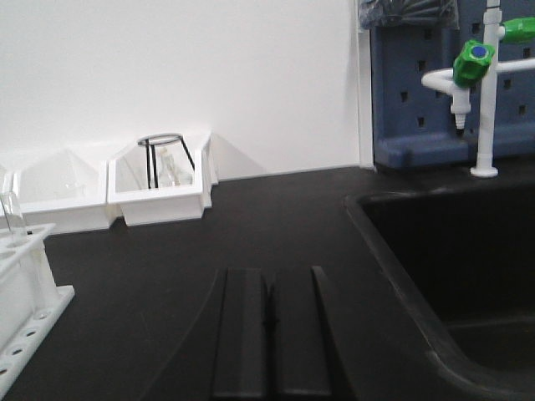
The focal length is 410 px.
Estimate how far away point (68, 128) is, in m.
0.88
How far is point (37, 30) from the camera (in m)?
0.81
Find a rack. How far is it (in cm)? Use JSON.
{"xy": [21, 305], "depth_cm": 42.9}
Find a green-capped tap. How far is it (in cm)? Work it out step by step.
Pixel: (473, 63)
Opposite edges: (457, 56), (486, 72)
Apparent size = √((486 - 457)² + (72 - 56)²) = 33 px
Actual size ≈ 3.9 cm
Distance from the camera = focal length × actual size / apparent size = 410 × 3.9 / 33 = 48.5 cm
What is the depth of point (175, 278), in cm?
53.4
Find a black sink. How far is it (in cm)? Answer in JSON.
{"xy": [468, 276], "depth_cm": 75.4}
